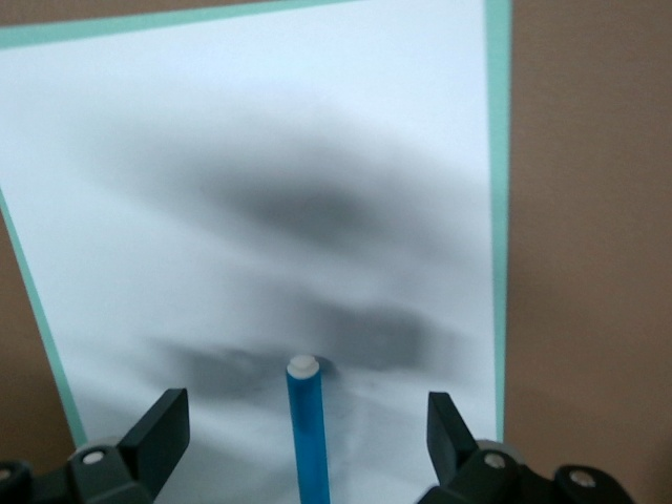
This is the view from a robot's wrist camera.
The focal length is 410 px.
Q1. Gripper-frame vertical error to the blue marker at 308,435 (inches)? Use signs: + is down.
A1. 1.2

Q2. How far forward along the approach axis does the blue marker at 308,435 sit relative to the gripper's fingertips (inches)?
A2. 1.0

